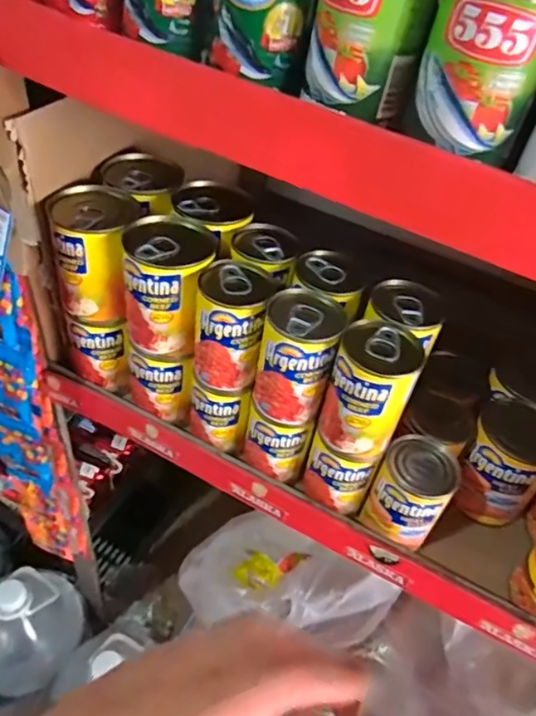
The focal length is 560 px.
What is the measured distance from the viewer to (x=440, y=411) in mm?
450

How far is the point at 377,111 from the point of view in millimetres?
272

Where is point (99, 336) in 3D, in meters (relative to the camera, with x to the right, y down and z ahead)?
(-0.140, -0.018, 0.465)

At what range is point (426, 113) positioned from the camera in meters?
0.25

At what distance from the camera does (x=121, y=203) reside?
43.1 cm

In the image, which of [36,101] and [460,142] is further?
[36,101]

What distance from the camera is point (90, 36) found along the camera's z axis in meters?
0.37

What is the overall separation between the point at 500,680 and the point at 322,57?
727mm

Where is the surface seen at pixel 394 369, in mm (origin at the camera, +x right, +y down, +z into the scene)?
(79, 7, 349)

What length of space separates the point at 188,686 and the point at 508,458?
289 mm

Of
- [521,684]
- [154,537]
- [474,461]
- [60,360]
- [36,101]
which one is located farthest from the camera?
[154,537]

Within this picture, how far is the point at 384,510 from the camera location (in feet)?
1.36

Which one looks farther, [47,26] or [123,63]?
[123,63]

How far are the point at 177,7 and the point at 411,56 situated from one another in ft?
0.40

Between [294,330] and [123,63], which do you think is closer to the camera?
[294,330]

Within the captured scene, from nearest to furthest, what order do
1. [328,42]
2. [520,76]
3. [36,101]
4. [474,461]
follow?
[520,76]
[328,42]
[36,101]
[474,461]

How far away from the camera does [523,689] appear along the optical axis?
2.223 ft

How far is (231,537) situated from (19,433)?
0.44m

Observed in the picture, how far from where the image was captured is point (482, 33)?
22.3 centimetres

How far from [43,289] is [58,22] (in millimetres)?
199

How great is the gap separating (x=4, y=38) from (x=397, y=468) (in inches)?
14.79

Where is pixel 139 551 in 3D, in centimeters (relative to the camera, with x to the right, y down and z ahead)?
(-23.9, 35.9, 104.2)

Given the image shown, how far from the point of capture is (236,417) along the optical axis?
448 mm
